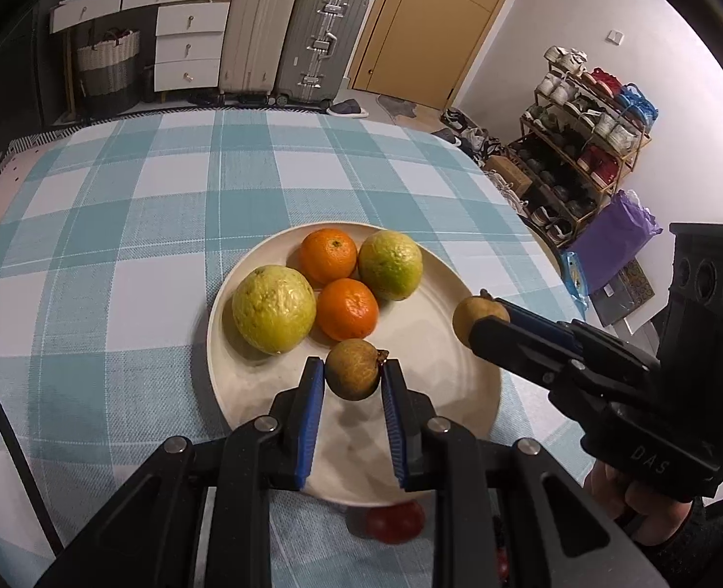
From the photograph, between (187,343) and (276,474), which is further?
(187,343)

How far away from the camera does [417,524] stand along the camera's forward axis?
0.140m

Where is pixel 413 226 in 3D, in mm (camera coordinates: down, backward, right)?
(-78, -338, 60)

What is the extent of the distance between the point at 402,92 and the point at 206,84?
1633 millimetres

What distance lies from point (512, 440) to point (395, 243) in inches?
7.97

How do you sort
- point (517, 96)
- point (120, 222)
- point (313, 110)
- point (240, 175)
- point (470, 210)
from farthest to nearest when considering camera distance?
point (517, 96), point (313, 110), point (470, 210), point (240, 175), point (120, 222)

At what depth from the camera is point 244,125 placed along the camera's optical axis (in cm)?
35.9

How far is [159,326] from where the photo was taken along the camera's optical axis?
0.182 m

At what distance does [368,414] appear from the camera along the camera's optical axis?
0.195m

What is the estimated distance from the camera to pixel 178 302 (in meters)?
0.198

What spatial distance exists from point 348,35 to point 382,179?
1.489 metres

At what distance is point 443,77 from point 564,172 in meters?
1.400

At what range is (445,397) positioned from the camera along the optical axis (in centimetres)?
22.1

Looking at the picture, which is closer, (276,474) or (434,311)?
(276,474)

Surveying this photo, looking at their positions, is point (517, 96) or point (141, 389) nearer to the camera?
point (141, 389)

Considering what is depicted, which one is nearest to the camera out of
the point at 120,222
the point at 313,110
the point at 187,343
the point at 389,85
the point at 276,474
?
the point at 276,474

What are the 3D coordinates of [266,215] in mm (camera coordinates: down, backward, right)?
(-77, -276, -92)

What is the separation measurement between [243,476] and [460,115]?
2.795m

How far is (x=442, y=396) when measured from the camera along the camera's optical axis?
0.723 ft

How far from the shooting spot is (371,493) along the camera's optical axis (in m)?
0.150

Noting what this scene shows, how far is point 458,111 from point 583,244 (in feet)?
5.450

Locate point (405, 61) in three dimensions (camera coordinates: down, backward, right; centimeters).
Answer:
(-186.2, -186.5, 37.1)

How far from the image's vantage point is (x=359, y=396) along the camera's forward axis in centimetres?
12.5
